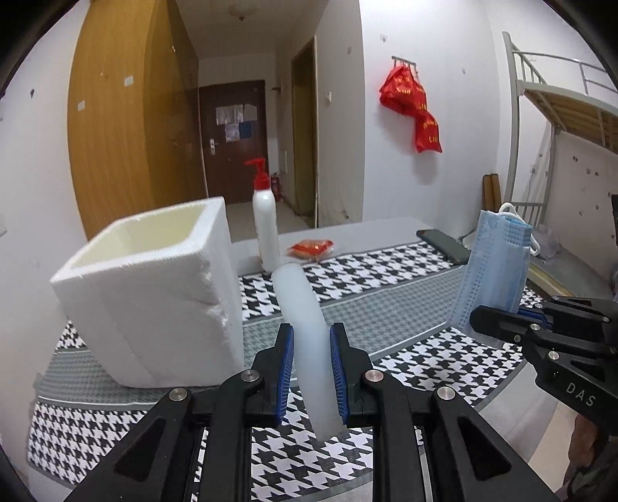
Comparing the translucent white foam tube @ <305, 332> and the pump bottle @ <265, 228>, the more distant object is the pump bottle.
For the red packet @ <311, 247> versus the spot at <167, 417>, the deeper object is the red packet @ <311, 247>.
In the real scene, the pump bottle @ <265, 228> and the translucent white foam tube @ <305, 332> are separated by 295 mm, point to point.
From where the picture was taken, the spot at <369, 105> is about 1139 mm away.
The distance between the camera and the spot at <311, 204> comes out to 2944 mm.
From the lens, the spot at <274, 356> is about 94 mm away.
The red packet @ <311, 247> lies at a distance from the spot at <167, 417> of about 424 mm.
